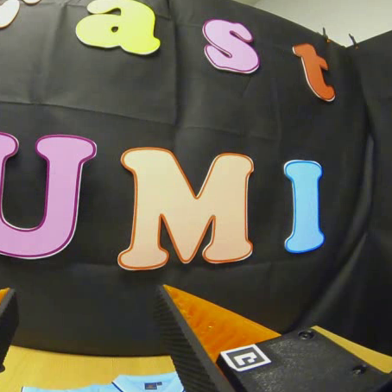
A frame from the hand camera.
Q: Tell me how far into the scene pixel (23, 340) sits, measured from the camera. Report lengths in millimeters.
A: 485mm.
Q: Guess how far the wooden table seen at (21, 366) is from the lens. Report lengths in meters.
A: 0.427m.
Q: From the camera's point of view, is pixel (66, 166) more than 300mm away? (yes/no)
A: Yes.
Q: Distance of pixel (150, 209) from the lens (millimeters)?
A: 563mm.
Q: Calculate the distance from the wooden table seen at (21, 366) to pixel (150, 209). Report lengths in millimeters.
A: 514mm.
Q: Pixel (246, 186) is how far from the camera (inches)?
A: 25.6in.
